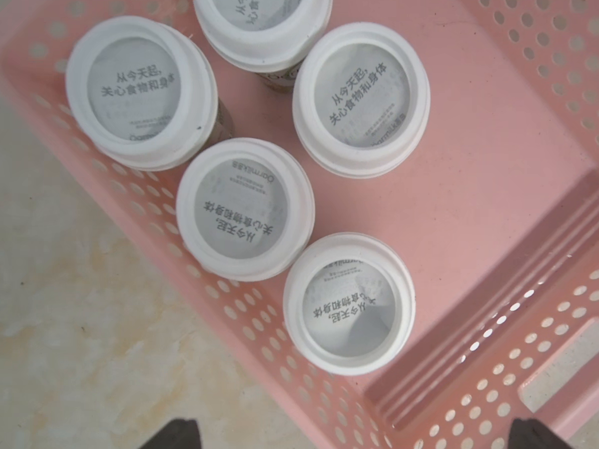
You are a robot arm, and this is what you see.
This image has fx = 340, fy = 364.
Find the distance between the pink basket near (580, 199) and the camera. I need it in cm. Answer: The pink basket near (580, 199) is at a depth of 24.0 centimeters.
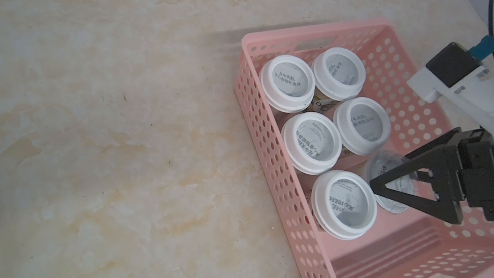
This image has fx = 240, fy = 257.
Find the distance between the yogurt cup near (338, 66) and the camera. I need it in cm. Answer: The yogurt cup near (338, 66) is at a depth of 31.7 centimeters.
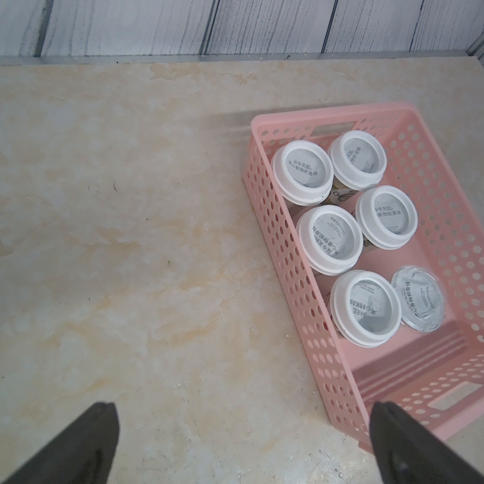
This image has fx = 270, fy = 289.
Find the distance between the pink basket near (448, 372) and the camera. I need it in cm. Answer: The pink basket near (448, 372) is at a depth of 32.6 centimeters.
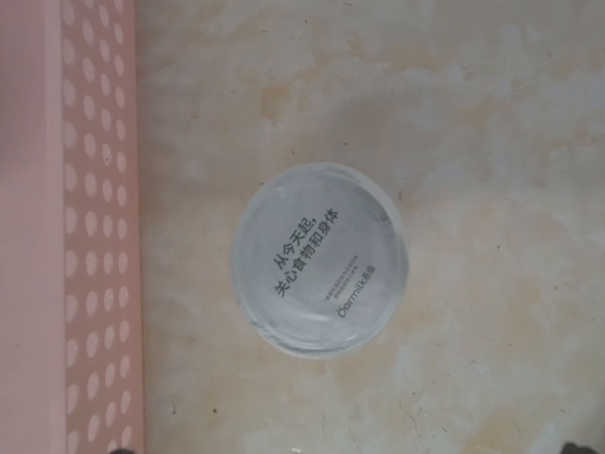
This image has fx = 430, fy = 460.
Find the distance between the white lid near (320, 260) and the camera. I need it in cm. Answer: The white lid near (320, 260) is at a depth of 17.3 centimeters.
